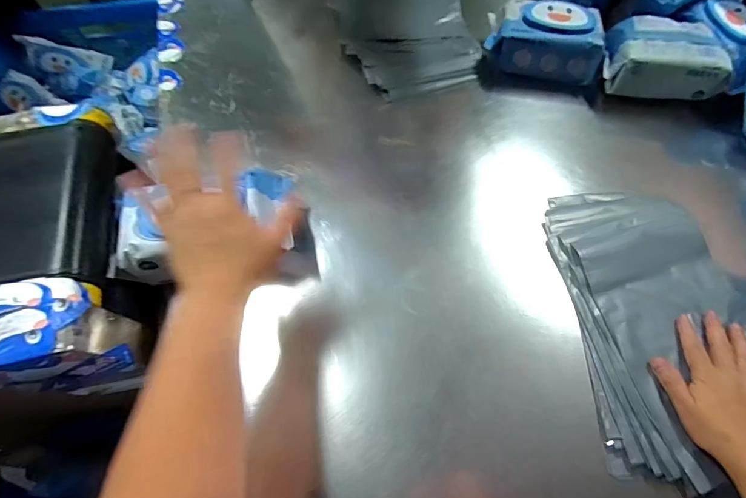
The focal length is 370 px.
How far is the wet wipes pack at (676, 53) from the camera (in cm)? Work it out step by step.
Endpoints: (604, 53), (732, 64)
Actual size ≈ 20.1 cm
Size in the image = sqrt((732 - 604)^2 + (64 - 53)^2) = 128 px
Distance from the camera = focal length * actual size / size in the image = 370 * 20.1 / 128 = 58.1 cm
